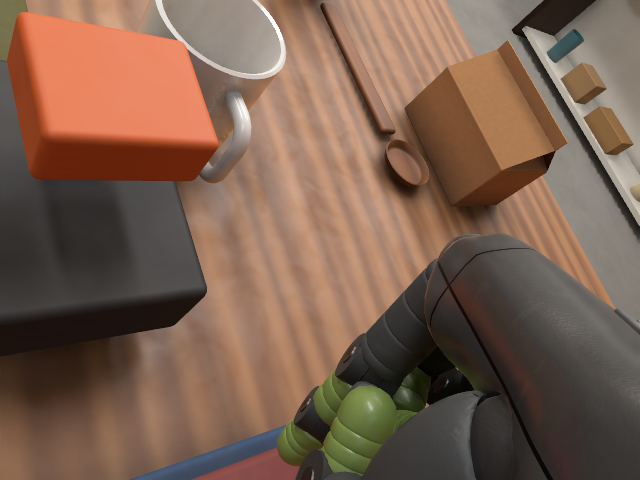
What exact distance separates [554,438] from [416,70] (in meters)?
0.656

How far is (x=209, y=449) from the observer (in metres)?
0.316

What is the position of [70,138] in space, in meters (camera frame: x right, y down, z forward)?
(-0.088, -0.036, 0.194)

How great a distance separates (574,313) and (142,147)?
16.8cm

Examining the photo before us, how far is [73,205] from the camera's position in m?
0.257

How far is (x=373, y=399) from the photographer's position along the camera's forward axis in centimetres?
14.5

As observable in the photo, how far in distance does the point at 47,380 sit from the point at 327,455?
0.201 m

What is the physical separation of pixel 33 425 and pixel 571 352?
0.885ft

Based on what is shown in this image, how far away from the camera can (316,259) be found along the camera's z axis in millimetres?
434

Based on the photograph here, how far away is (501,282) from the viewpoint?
113 millimetres

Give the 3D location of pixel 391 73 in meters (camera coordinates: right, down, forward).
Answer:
(0.084, -0.196, 0.643)

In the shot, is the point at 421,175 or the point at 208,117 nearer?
the point at 208,117

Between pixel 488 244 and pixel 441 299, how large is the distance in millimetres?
18

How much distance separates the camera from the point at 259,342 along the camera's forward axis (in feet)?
1.209

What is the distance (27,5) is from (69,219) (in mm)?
230

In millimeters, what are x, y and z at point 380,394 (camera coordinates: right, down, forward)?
(16, 42, 148)

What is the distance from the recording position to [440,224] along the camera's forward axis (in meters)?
0.554

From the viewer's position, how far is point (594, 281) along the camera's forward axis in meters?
0.687

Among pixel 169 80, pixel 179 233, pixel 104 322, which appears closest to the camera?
pixel 169 80

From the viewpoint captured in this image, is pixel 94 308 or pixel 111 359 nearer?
pixel 94 308

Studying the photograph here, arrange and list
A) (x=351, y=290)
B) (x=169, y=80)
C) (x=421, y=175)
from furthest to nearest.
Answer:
1. (x=421, y=175)
2. (x=351, y=290)
3. (x=169, y=80)

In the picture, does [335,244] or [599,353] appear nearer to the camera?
[599,353]

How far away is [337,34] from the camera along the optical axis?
0.600 m
